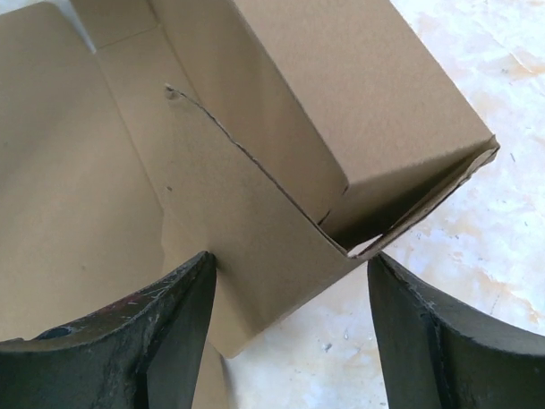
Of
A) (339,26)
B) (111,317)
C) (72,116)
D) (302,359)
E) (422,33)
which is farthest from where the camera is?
(422,33)

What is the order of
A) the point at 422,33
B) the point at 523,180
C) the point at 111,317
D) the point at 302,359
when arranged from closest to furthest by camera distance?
1. the point at 111,317
2. the point at 302,359
3. the point at 523,180
4. the point at 422,33

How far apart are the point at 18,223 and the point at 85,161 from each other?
62 millimetres

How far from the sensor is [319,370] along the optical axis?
24.6 cm

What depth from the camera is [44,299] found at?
0.266 m

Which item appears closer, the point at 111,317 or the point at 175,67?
the point at 111,317

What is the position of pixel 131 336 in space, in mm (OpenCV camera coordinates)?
(-27, 26, 77)

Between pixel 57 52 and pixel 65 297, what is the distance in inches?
8.02

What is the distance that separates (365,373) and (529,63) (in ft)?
0.968

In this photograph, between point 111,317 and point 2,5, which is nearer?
point 111,317

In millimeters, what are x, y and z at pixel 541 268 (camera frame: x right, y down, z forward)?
(194, 46, 262)

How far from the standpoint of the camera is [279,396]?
24.2 centimetres

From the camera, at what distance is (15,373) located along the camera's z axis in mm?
48

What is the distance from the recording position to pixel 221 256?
147 millimetres

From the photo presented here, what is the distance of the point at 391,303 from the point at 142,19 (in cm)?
33.0

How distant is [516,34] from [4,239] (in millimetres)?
447

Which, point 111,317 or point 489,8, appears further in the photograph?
point 489,8

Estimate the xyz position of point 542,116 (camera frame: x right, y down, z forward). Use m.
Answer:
(0.225, -0.073, 0.303)

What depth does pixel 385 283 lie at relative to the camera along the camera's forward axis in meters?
0.121

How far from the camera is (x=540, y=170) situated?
11.31 inches

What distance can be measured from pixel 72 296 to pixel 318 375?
0.170 m

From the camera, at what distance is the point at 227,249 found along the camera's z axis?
141mm

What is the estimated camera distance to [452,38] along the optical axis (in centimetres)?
33.0
